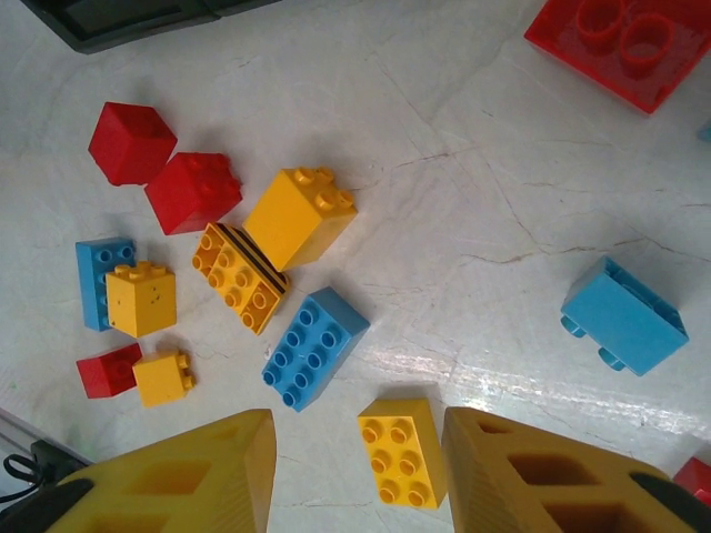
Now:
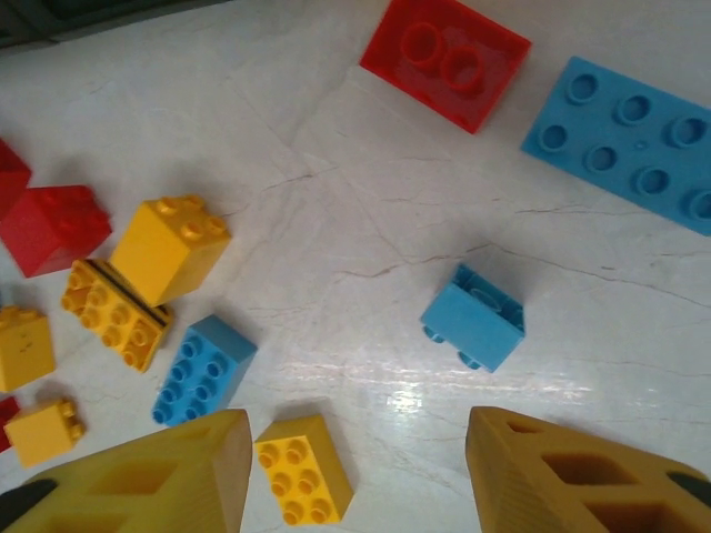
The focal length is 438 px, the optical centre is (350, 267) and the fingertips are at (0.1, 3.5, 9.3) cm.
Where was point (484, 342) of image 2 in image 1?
[636, 342]
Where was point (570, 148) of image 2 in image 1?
out of view
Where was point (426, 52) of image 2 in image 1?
[601, 24]
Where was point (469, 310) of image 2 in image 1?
[622, 304]
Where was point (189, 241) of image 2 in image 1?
[322, 211]
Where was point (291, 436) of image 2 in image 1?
[397, 415]
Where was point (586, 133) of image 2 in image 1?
out of view
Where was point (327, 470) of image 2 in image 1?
[428, 455]
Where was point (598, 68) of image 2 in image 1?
out of view
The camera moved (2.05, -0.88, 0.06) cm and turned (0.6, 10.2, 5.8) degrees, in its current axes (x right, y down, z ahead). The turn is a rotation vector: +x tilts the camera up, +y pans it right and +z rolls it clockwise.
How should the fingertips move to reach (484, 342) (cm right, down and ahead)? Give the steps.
Match in image 1: (636, 342)
Lens distortion: small
With the camera's turn undone = (636, 342) rotated by (-0.6, -10.2, -5.8) degrees = (541, 317)
Disparity in x = 541 - 484 = 57 px
Pixels from centre = 541 - 350 = 191 px
Depth = (focal length * move right - pixels from centre * move ahead) / disparity = (438 * 2.05 - 191 * 0.06) / 57 = (897.9 - 11.46) / 57 = 886.44 / 57 = 15.6 cm
Right of the camera = (x - centre x) * depth / focal length = (484 - 350) * 15.6 / 438 = 4.8 cm
Down from the camera = (y - centre y) * depth / focal length = (342 - 267) * 15.6 / 438 = 2.7 cm
Offset = (right, down, depth) - fingertips = (4.8, 2.7, 15.6) - (0.1, 3.5, 9.3) = (4.7, -0.8, 6.3) cm
Between the fingers? no
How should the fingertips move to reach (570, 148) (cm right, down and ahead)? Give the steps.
Match in image 1: out of view, so can't triangulate
Depth ~ 13.9 cm
Right of the camera = (x - centre x) * depth / focal length = (570 - 350) * 13.9 / 438 = 7.0 cm
Down from the camera = (y - centre y) * depth / focal length = (148 - 267) * 13.9 / 438 = -3.8 cm
Offset = (right, down, depth) - fingertips = (7.0, -3.8, 13.9) - (0.1, 3.5, 9.3) = (6.9, -7.3, 4.6) cm
Between the fingers? no
